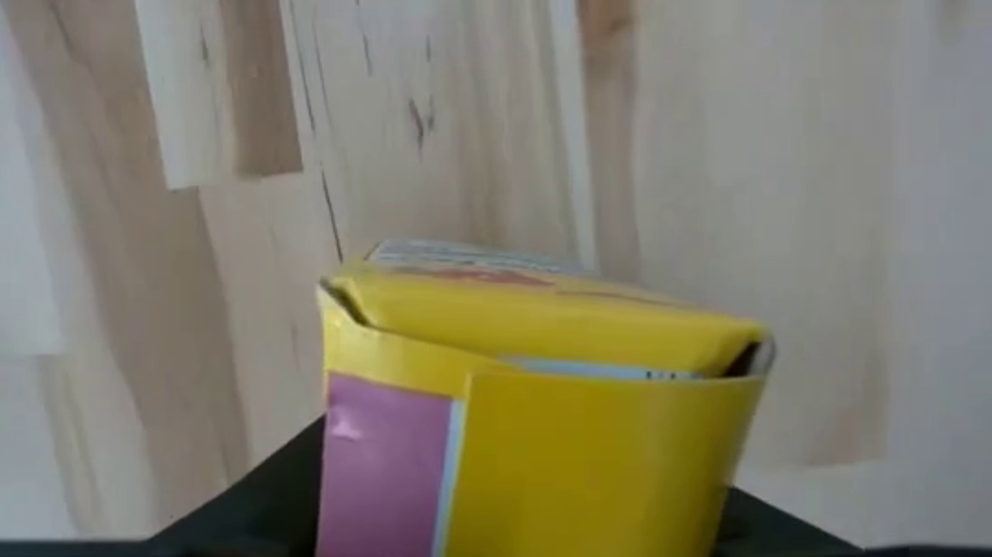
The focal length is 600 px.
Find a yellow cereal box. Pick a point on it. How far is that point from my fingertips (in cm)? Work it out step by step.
Where the fingertips would meet: at (467, 429), depth ≈ 11.0 cm
Yellow cereal box: at (536, 469), depth ≈ 5.5 cm
Ahead = object depth − fingertip depth = 5.5 − 11.0 = -5.5 cm
Right of the fingertips ≈ 0.1 cm
Down from the fingertips ≈ -0.6 cm
Straight-line distance = √(ahead² + right² + down²) = √((-5.5)² + 0.1² + (-0.6)²) = 5.5 cm
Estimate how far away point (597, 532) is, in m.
0.055
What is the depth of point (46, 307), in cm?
19.6
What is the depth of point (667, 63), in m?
0.178
